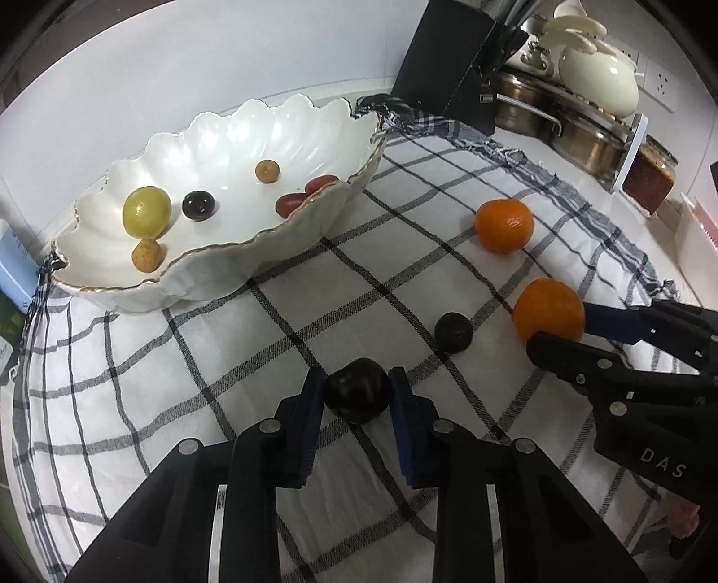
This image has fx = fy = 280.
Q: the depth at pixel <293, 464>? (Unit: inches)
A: Approx. 2.5 in.
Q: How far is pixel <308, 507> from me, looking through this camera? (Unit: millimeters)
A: Approx. 99 mm.
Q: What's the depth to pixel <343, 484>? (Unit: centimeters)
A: Approx. 10.6 cm.
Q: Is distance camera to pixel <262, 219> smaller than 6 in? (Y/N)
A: N.
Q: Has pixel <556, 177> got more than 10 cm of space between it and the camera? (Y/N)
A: Y.
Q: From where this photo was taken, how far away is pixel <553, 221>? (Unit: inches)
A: Approx. 8.5 in.
